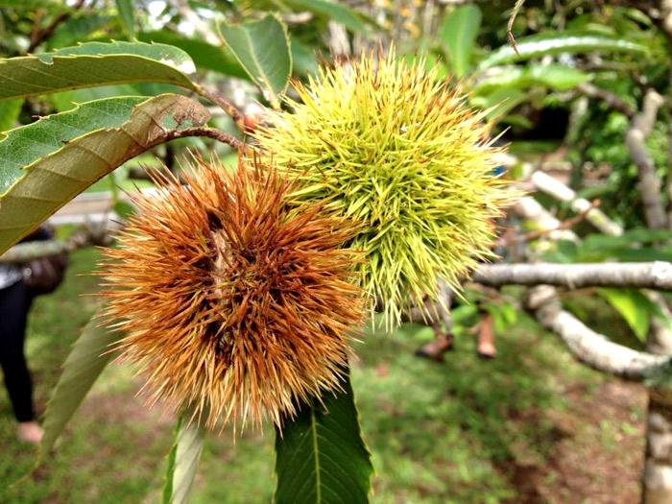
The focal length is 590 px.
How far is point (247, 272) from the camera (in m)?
0.149
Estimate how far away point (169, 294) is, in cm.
14.8
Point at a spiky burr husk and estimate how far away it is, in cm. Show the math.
Pixel: (394, 172)
Opposite edges: (321, 68), (467, 274)
Apparent size = √((467 - 321)² + (274 - 68)²) = 252 px
True size ≈ 6.9 cm
Distance from the camera = focal length · true size / apparent size = 590 · 6.9 / 252 = 16.2 cm
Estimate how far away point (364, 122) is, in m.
0.159
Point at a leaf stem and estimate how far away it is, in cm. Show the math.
Pixel: (209, 134)
Opposite edges: (169, 133), (247, 145)
Apparent size = √((247 - 169)² + (145 - 133)²) = 79 px
True size ≈ 2.2 cm
Distance from the camera = focal length · true size / apparent size = 590 · 2.2 / 79 = 16.4 cm
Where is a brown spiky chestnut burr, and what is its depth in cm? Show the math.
Pixel: (233, 295)
Opposite edges: (155, 174), (310, 395)
Apparent size = √((310 - 155)² + (395 - 174)²) = 270 px
True size ≈ 7.0 cm
Distance from the camera = focal length · true size / apparent size = 590 · 7.0 / 270 = 15.3 cm
